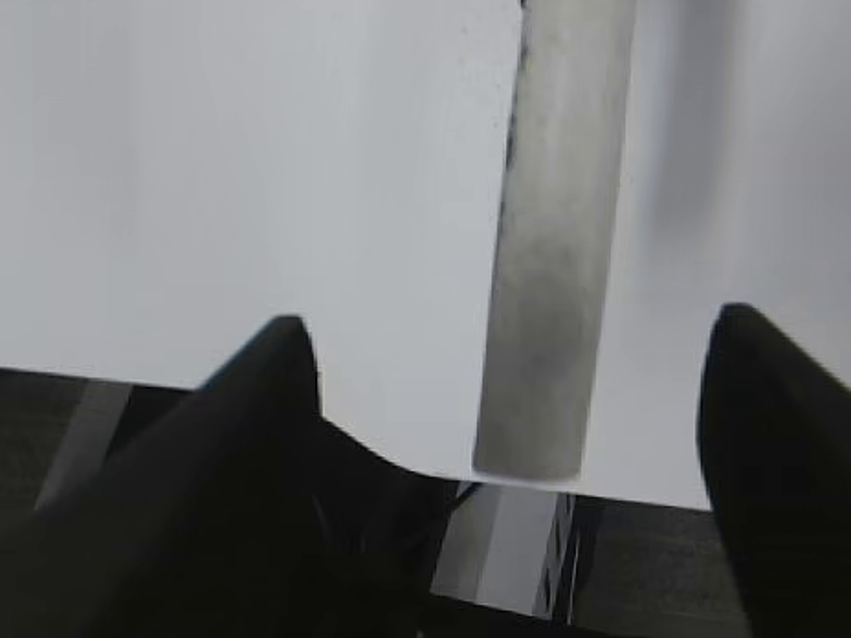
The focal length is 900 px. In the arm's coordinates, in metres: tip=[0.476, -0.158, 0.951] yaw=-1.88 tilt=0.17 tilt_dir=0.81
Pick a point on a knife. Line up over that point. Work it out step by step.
Knife: pixel (554, 213)
Where the gripper would land: (530, 308)
Offset right in the picture ≈ 0.003 m
Offset up in the picture ≈ 0.016 m
Picture right, in the arm's axes = (cos(yaw), sin(yaw)) = (cos(-1.88), sin(-1.88)) = (-0.304, -0.953)
Picture up, in the arm's axes = (-sin(yaw), cos(yaw)) = (0.953, -0.304)
Move = offset right * picture right + offset up * picture up = 0.003 * (-0.304, -0.953) + 0.016 * (0.953, -0.304) = (0.014, -0.008) m
Goal = tip + move = (0.476, -0.158) + (0.014, -0.008) = (0.490, -0.166) m
Distance to move = sqrt(0.014^2 + (-0.008)^2) = 0.016 m
Lined up to begin with (within 0.02 m)? 0.016 < 0.02, so yes
